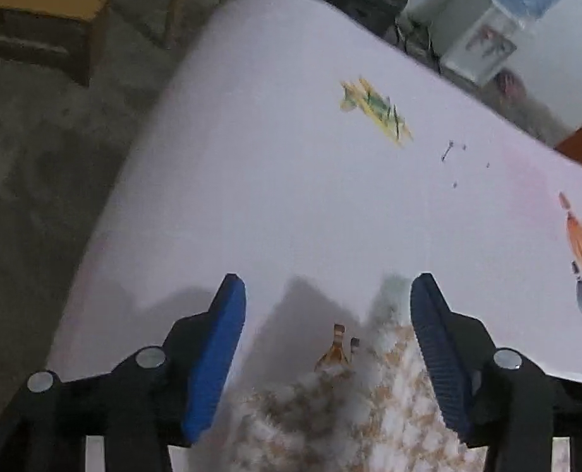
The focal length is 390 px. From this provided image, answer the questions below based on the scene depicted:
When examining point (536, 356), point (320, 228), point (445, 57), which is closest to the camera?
point (320, 228)

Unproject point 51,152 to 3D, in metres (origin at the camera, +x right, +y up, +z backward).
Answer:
(-0.461, 0.144, -0.629)

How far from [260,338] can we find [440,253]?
13.5 cm

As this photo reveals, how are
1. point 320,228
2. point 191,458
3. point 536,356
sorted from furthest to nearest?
point 536,356, point 320,228, point 191,458

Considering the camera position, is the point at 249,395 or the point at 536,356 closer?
the point at 249,395

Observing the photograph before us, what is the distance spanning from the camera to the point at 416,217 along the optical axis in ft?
0.80

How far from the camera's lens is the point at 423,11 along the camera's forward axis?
4.439 ft

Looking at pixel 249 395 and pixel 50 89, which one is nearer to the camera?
pixel 249 395

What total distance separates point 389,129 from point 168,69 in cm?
73.1

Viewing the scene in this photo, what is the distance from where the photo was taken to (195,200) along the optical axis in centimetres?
19.0

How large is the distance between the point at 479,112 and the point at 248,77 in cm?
24.9

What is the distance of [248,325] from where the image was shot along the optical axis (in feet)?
0.56

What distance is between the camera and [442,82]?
1.101ft

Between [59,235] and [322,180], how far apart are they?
22.09 inches

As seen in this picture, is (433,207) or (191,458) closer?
(191,458)

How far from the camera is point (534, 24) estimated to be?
110.3cm

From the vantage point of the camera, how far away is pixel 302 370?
172 mm

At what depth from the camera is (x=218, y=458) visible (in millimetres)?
143

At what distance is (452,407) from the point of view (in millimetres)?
79

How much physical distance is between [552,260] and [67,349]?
0.38 metres

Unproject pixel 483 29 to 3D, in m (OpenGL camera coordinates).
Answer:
(0.703, 0.748, -1.150)

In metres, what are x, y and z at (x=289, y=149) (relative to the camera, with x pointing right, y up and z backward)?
(-0.001, 0.050, -0.220)

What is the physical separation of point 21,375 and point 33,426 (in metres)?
0.60
